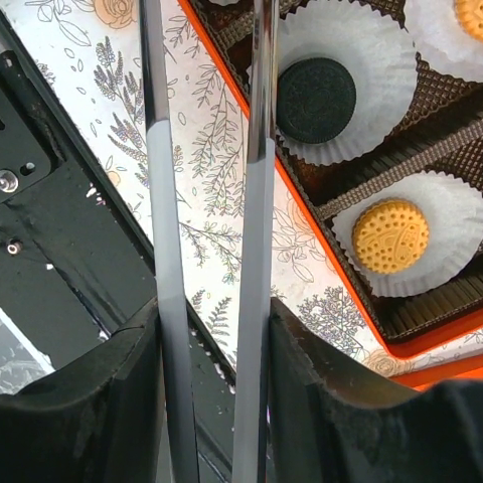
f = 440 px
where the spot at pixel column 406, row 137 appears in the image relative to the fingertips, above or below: above
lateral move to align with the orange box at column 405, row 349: right: 11.7 centimetres
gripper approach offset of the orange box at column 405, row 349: 4.2 centimetres
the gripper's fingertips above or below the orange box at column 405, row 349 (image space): above
